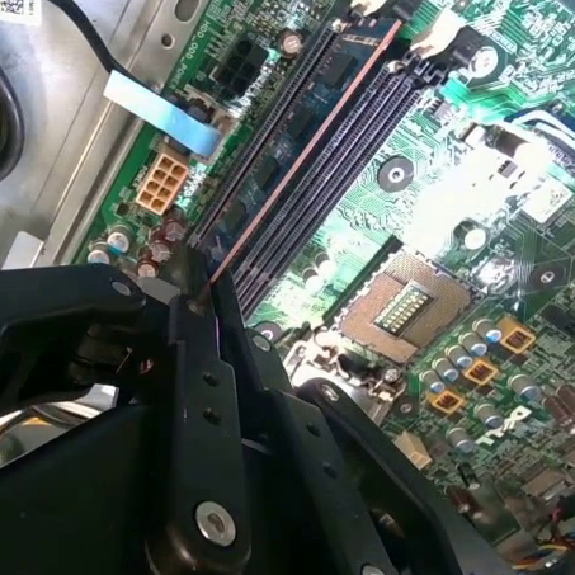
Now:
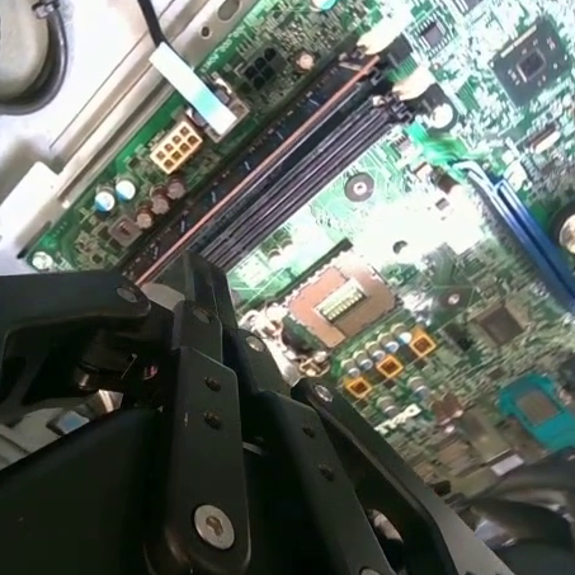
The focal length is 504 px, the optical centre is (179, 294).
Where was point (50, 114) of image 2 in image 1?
[23, 175]
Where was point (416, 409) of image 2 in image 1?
[525, 410]
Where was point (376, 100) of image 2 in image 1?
[392, 67]
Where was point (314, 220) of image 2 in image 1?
[348, 224]
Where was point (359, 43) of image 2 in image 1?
[354, 3]
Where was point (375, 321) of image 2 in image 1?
[450, 323]
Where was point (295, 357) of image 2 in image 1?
[360, 382]
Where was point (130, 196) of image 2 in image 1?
[124, 248]
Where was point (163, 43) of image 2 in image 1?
[114, 71]
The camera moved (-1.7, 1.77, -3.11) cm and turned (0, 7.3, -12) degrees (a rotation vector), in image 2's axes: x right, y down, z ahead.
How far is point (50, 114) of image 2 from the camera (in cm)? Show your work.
Match in image 1: (23, 175)
Lens distortion: small
Without the rotation = (23, 175) rotated by (0, -7.3, 12) degrees = (-20, 131)
Parallax in x = -20 − 50 = -70 px
Pixels from centre = -20 − 179 = -199 px
Depth = (focal length × move right − pixels from centre × move ahead) / parallax = (504 × (-1.7) − (-199) × (-3.11)) / (-70) = (-856.8 − 618.89) / (-70) = -1475.69 / (-70) = 21.1 cm
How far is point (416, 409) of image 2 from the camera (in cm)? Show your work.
Match in image 1: (525, 410)
Lens distortion: small
Without the rotation = (525, 410) rotated by (0, -7.3, 12) degrees = (410, 460)
Parallax in y = 460 − 409 = 51 px
Pixels from centre = 460 − 294 = 166 px
Depth = (focal length × move down − pixels from centre × move ahead) / parallax = (504 × 1.77 − 166 × (-3.11)) / 51 = (892.08 − (-516.26)) / 51 = 1408.34 / 51 = 27.6 cm
